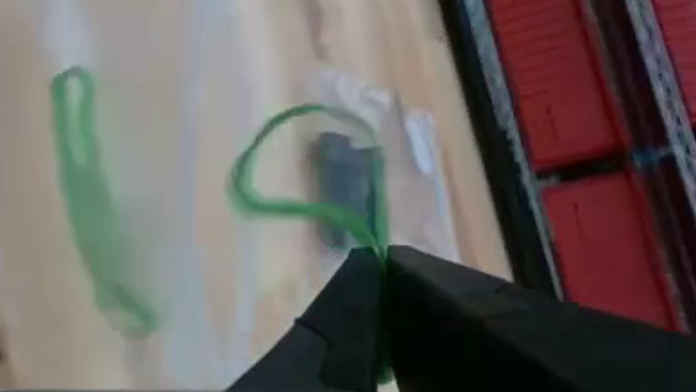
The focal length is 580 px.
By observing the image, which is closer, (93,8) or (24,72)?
(24,72)

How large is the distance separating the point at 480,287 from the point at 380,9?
420mm

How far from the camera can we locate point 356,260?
99 millimetres

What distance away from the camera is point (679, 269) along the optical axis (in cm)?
120.9

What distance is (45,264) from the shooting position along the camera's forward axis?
23.7cm

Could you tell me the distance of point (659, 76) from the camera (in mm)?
1151

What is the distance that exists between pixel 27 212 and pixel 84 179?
0.097ft

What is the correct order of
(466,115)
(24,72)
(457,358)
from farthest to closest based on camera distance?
(466,115) → (24,72) → (457,358)

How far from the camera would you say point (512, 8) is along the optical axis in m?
1.388

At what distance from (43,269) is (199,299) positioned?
7.6 cm

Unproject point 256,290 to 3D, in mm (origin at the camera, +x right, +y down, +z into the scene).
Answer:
(-50, 51, 313)

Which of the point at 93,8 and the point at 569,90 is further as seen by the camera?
the point at 569,90

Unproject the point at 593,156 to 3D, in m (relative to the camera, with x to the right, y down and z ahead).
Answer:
(0.552, -0.090, 1.329)

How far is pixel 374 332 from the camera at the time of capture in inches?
2.93

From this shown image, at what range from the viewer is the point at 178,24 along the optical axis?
315 millimetres

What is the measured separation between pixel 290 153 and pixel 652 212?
1122mm

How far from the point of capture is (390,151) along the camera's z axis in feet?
1.405

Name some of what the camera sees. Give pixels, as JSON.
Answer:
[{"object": "held band", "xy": [283, 167]}]
